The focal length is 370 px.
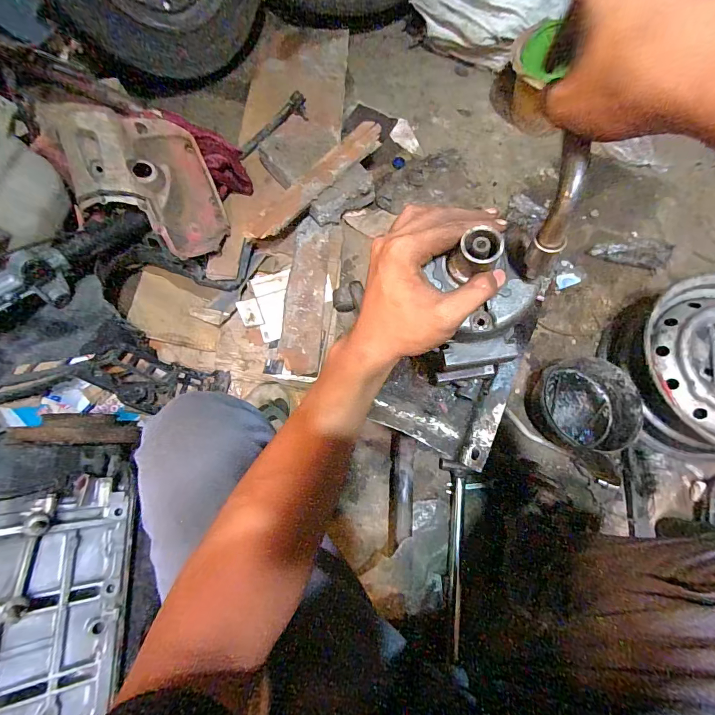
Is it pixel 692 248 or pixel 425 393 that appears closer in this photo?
pixel 425 393

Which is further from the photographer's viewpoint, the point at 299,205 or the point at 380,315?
the point at 299,205

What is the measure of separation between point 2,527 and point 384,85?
1250 millimetres

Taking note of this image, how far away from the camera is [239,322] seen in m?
0.832

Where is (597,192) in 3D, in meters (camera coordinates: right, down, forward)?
(0.584, -0.402, 0.890)

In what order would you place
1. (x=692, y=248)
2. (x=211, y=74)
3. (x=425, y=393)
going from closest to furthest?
(x=425, y=393) < (x=692, y=248) < (x=211, y=74)

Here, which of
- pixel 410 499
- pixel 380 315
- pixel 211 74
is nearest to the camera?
pixel 380 315

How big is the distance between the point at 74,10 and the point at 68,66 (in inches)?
5.83

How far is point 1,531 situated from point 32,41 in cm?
94.1

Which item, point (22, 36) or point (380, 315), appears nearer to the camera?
point (380, 315)

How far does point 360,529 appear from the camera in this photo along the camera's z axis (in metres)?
0.734

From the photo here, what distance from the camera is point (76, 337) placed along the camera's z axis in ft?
2.408

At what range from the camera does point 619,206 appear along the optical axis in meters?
0.892

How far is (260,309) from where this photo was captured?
0.832m

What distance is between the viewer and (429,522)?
0.713 meters

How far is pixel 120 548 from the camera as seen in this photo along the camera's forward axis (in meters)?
0.500

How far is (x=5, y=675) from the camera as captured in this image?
411 mm

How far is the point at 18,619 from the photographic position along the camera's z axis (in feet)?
1.385

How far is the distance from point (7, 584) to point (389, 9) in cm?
145.5

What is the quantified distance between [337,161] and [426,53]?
21.03 inches

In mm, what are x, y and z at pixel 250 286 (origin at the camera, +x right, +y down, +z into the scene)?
(-245, -162, 839)

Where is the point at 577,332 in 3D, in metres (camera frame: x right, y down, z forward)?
(0.500, -0.056, 0.834)

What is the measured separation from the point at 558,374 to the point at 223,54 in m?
1.225
